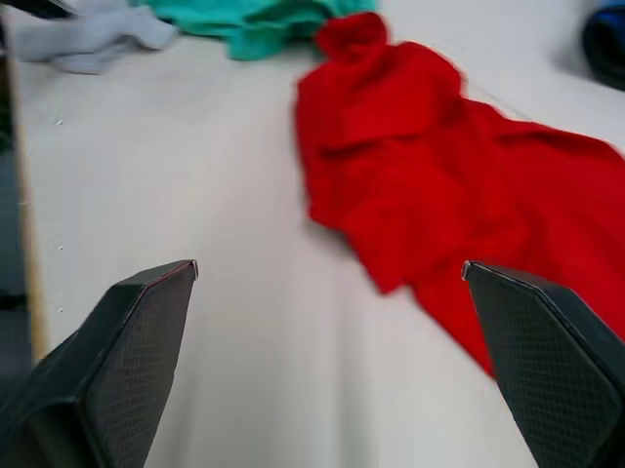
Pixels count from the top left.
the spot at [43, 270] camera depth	24.0 centimeters
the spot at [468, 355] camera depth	18.6 centimeters
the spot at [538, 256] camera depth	21.9 centimeters
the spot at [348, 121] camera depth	27.4 centimeters
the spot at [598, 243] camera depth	22.4 centimeters
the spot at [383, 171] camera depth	25.8 centimeters
